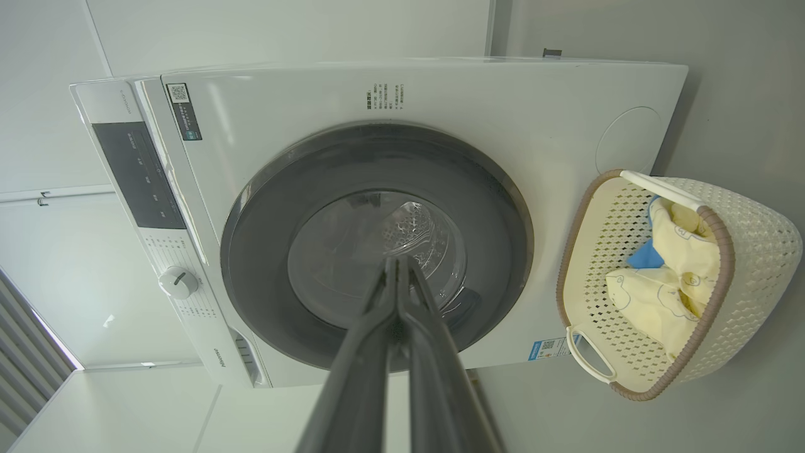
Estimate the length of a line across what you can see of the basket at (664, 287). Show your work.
Physical span ≈ 29.7 cm
Edge pixels: (618, 392), (710, 185)
Apparent span = √((710 - 618)² + (392 - 185)²) = 227 px
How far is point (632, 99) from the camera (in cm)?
41.6
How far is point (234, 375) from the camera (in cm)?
59.8
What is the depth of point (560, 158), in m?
0.448
